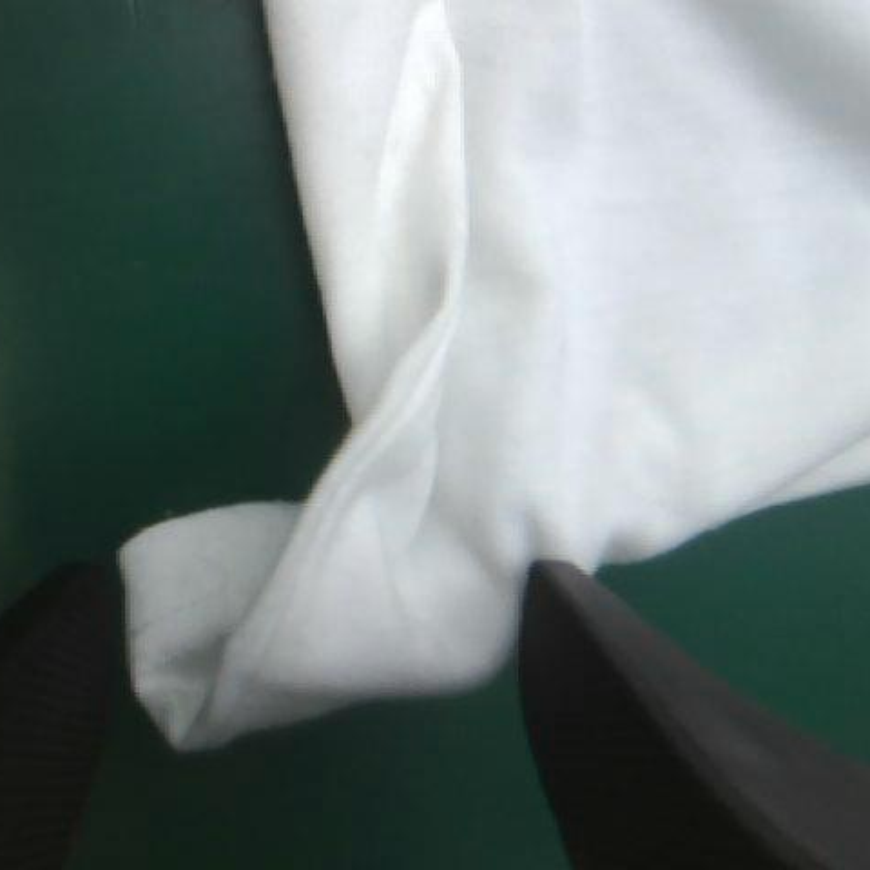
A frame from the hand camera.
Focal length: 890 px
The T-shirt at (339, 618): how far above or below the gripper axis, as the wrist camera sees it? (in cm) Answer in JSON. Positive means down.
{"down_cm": -0.4}
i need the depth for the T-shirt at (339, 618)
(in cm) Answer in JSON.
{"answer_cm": 11.5}
